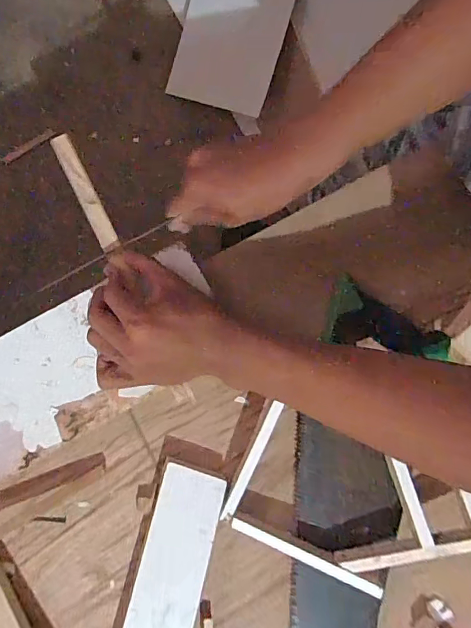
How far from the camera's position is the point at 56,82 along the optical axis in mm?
1097

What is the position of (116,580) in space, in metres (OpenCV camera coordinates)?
(-0.121, 0.230, 0.451)

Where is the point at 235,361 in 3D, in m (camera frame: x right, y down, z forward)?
(-0.008, 0.030, 0.393)

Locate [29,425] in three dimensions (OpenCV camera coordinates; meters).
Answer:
(-0.199, 0.098, 0.412)

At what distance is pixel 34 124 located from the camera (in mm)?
1090

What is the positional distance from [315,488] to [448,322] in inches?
8.17

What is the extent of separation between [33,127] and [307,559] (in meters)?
1.173

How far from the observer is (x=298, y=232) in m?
0.477

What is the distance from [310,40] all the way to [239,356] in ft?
3.358

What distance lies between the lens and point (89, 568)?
446 mm

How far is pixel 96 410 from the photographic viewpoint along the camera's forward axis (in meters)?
0.424

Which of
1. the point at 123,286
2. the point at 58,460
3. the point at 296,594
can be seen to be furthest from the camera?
the point at 296,594

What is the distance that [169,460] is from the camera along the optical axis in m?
0.455

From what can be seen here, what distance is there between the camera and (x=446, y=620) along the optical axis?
51.2cm

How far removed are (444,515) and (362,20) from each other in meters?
1.059

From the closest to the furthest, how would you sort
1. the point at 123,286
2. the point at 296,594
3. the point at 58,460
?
the point at 123,286
the point at 58,460
the point at 296,594

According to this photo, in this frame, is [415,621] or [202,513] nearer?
[202,513]

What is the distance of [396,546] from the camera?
0.477 m

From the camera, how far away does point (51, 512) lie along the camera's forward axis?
17.17 inches

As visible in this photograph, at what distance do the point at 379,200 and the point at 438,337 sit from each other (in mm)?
144

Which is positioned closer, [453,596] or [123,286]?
[123,286]

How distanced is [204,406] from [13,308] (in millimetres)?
214

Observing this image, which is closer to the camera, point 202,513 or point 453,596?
point 202,513
